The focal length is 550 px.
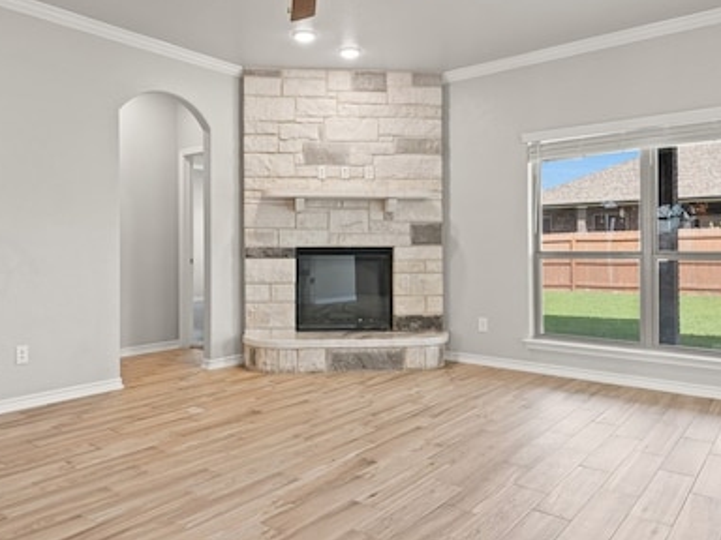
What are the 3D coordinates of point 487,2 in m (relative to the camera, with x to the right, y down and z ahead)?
(0.84, -1.79, 3.68)

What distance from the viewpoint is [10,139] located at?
137 inches

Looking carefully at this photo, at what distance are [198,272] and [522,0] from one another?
13.3ft

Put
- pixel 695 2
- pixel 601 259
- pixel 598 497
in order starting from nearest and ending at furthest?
pixel 598 497
pixel 695 2
pixel 601 259

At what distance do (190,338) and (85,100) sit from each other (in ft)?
9.43

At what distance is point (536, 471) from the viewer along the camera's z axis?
8.79 ft

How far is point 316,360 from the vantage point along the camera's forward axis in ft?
15.4

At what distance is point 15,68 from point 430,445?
3.52 meters

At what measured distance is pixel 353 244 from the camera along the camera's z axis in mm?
5147

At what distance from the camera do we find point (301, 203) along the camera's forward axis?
499 centimetres

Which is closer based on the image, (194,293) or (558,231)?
(558,231)

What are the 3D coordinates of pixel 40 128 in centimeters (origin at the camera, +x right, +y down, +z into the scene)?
(-218, -97, 362)

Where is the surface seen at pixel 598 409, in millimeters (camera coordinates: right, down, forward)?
(1535, 904, 3713)

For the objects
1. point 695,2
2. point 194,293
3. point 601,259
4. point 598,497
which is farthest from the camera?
point 194,293

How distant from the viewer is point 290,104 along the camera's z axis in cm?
503

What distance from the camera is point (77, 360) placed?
389 cm

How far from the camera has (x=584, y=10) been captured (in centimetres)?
384

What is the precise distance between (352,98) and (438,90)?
823mm

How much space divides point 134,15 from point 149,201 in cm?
228

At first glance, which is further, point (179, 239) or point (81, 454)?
point (179, 239)

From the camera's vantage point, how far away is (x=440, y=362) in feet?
16.3

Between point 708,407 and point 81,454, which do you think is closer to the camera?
point 81,454

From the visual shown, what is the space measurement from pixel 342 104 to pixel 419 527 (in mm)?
3899
